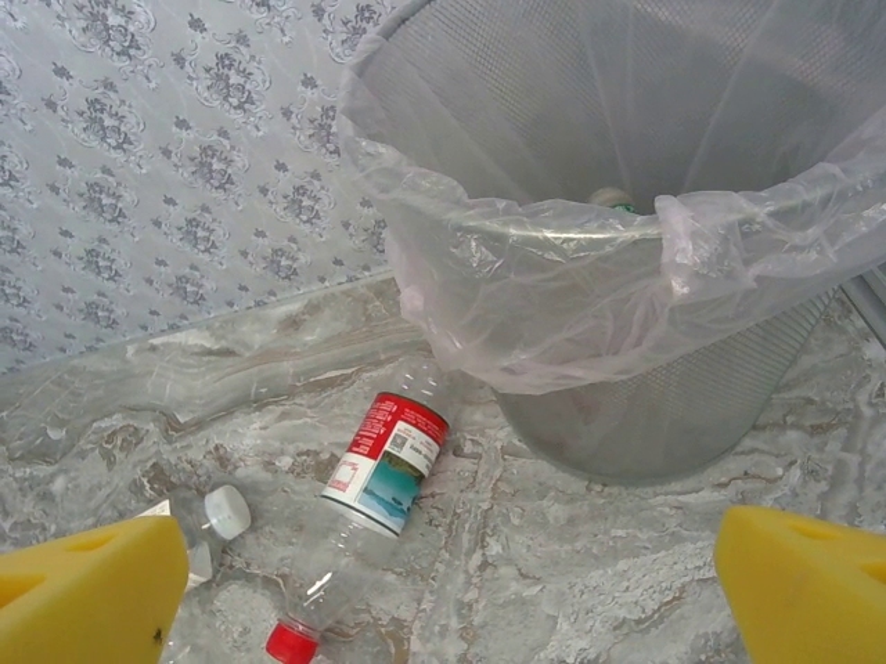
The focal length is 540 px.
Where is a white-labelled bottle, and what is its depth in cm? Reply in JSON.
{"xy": [362, 511], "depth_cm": 37.4}
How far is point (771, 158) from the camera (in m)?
0.34
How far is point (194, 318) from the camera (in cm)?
62.6
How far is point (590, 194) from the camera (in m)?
0.44
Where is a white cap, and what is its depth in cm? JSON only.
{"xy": [229, 515], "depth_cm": 41.8}
